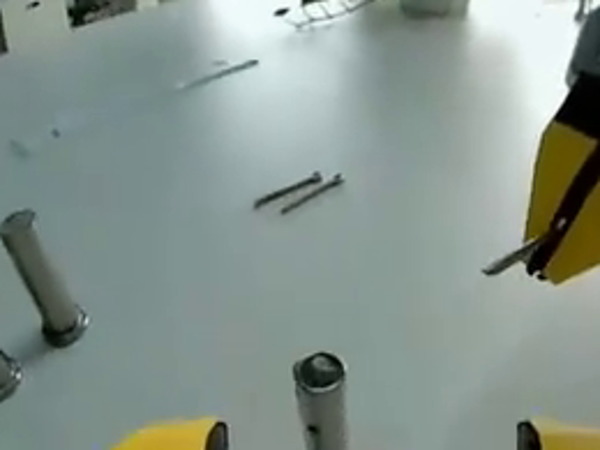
the depth at the point at x=5, y=208?
12.8 in.

What is the distance between the camera and the point at x=95, y=236?
11.4 in.

Now determine: the point at x=561, y=153 or the point at x=421, y=195, which is farther from the camera?
The point at x=421, y=195.

what depth is the point at x=439, y=377 at
7.5 in.

Which sits in front relative to the camera, the point at x=1, y=15 or the point at x=342, y=167?
The point at x=342, y=167.

